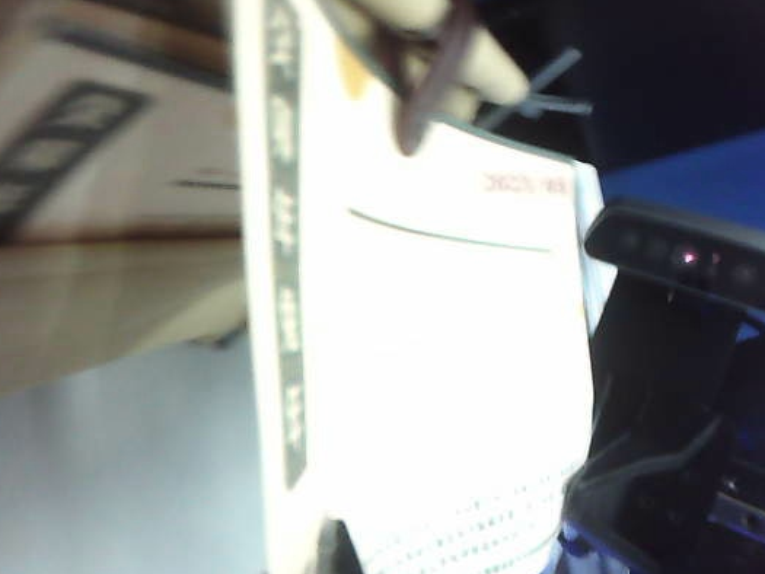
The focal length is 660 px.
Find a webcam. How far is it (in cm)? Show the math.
Location: (700, 255)
Edge pixels: (689, 292), (709, 217)
Apparent size = √((709 − 689)² + (292 − 217)²) = 78 px
Physical size ≈ 2.8 cm
Depth = focal length × physical size ÷ apparent size = 660 × 2.8 ÷ 78 = 23.7 cm
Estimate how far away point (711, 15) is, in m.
0.579
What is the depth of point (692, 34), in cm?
60.0
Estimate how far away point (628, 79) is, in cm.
65.5
